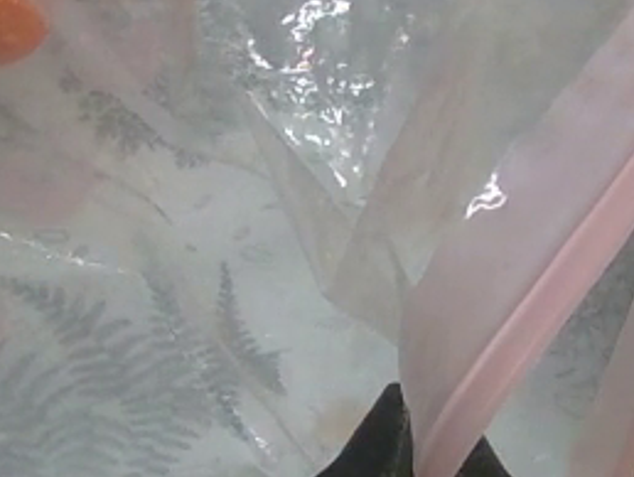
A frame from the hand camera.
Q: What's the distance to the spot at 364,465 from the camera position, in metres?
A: Approximately 0.106 m
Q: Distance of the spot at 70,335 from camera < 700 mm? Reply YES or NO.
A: YES
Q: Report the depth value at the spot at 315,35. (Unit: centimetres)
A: Approximately 29.2 cm
